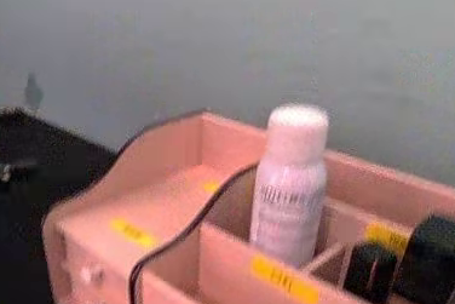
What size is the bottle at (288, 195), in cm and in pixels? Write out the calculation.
Actual size ≈ 9.9 cm
Endpoints: (281, 260), (300, 105)
Apparent size = √((300 - 281)² + (260 - 105)²) = 156 px
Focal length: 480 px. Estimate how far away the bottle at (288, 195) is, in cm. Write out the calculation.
Distance from the camera = focal length · actual size / apparent size = 480 · 9.9 / 156 = 30.5 cm
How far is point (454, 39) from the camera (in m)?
0.36
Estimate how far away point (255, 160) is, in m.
0.43
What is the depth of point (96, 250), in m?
0.36
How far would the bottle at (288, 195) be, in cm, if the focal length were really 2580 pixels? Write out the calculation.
Distance from the camera = focal length · actual size / apparent size = 2580 · 9.9 / 156 = 163.7 cm
